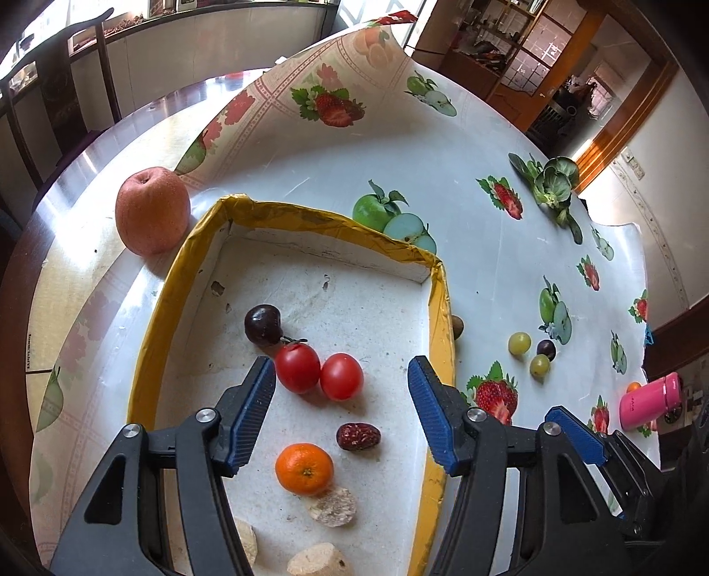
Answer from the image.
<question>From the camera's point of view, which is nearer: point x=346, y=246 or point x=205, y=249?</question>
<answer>point x=205, y=249</answer>
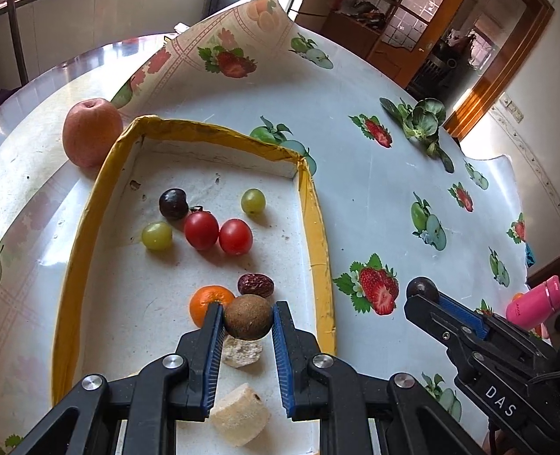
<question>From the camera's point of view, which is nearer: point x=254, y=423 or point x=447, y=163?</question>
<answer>point x=254, y=423</answer>
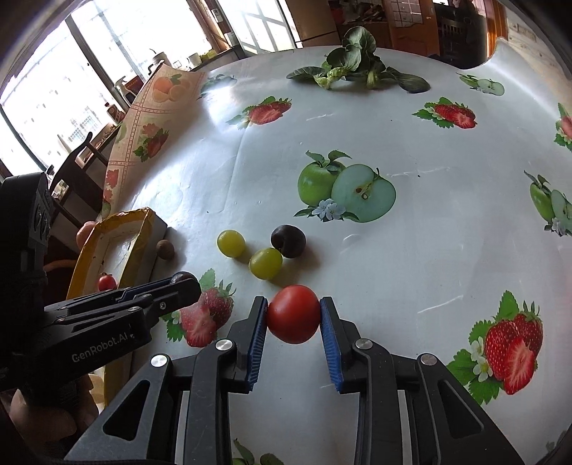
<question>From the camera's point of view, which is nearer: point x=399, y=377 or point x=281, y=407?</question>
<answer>point x=399, y=377</answer>
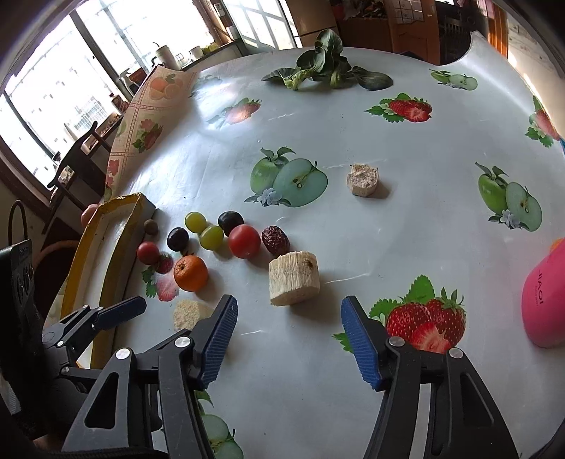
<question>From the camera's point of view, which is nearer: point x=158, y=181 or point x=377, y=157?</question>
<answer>point x=377, y=157</answer>
